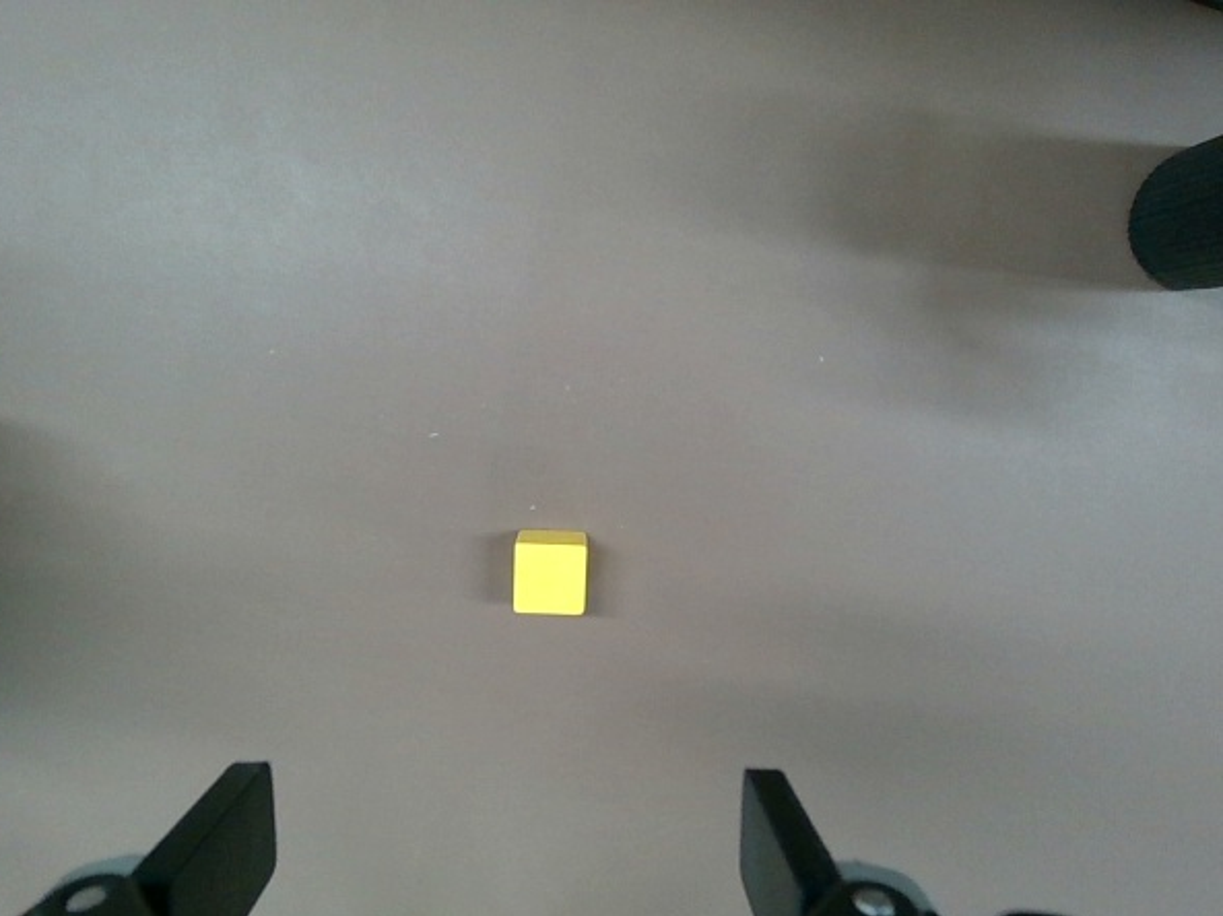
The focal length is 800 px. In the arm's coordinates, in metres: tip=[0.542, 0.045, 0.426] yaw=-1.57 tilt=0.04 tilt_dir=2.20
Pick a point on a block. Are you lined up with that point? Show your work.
Block: at (549, 570)
Going straight down, the gripper lands at: (565, 498)
Error right in the image ≈ -0.010 m
Error up in the image ≈ -0.042 m
Image right, in the arm's axes = (cos(yaw), sin(yaw)) = (cos(-1.57), sin(-1.57)) = (0.001, -1.000)
Image up, in the arm's axes = (-sin(yaw), cos(yaw)) = (1.000, 0.001)
Move = error right × image right + error up × image up = -0.010 × (0.001, -1.000) + (-0.042) × (1.000, 0.001) = (-0.042, 0.010) m
New position = tip + move = (0.542, 0.045) + (-0.042, 0.010) = (0.500, 0.055) m
Length of the move = √((-0.042)² + 0.010²) = 0.043 m
Lined up (within 0.02 m)? 0.043 ≥ 0.02, so no
